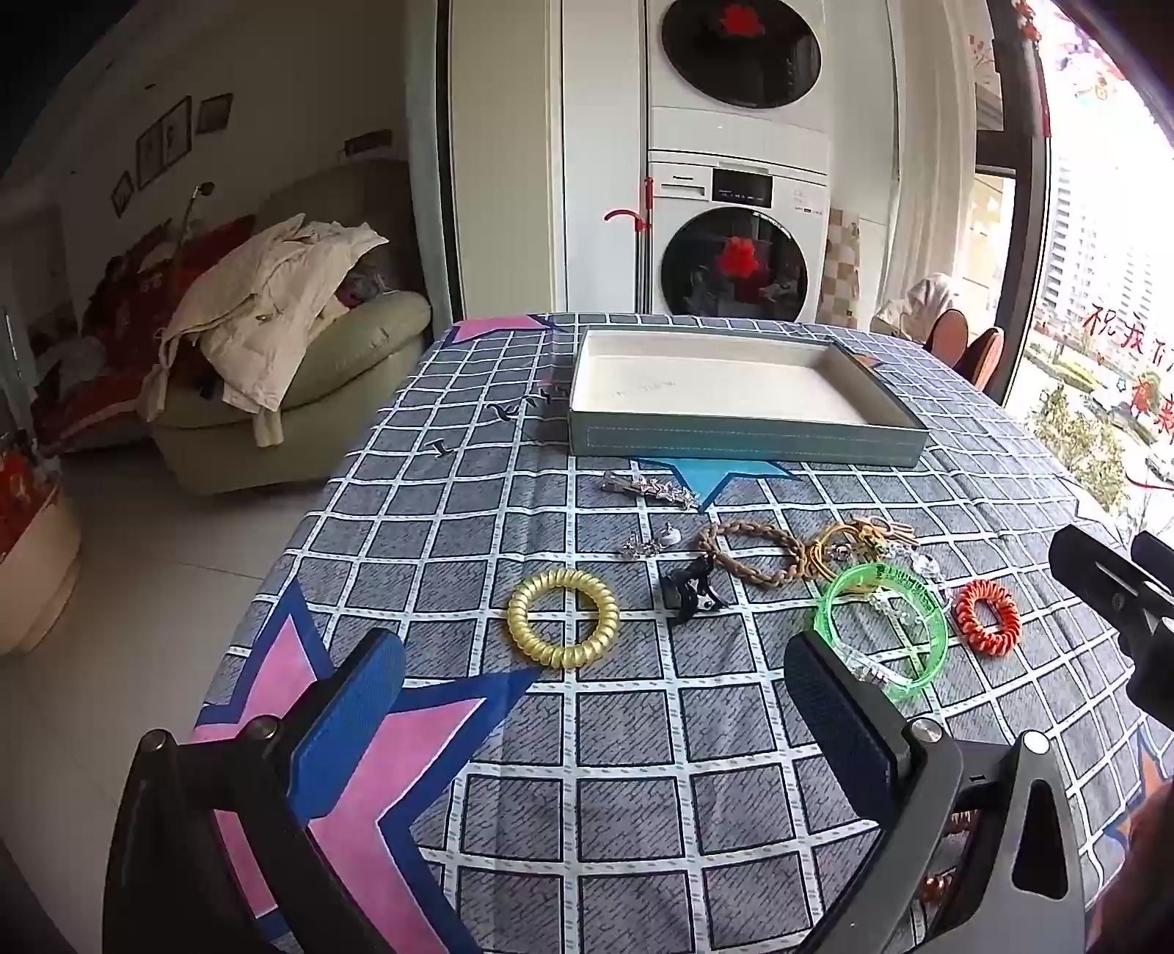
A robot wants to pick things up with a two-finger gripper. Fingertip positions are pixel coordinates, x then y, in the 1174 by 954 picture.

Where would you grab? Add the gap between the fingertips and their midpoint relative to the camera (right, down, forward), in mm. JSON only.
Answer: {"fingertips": [[655, 619], [730, 564]], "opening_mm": 56, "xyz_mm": [51, 44, 218]}

